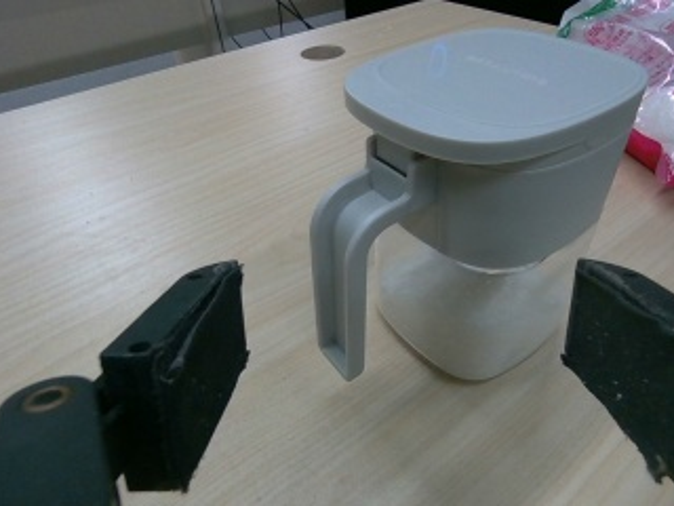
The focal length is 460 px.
Question: The point at (599, 279) vs the point at (274, 68), which is nearer the lens?
Answer: Should be the point at (599, 279).

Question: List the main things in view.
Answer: Grey lidded container, table, black gripper jaws, pink and clear plastic packaging, cables

Question: Which is nearer in depth, the handle at pixel (346, 270) or the point at (173, 344)?
Answer: The point at (173, 344), I think.

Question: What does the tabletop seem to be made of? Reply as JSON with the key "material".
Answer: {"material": "wood or wood laminate"}

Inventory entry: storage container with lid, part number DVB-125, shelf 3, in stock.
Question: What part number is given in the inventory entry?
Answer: DVB-125

Question: Does the camera see the point at (424, 190) at a greater distance than the point at (639, 140)? Return a boolean.
Answer: false

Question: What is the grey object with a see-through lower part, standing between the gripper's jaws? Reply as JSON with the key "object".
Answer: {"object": "lidded container with a handle"}

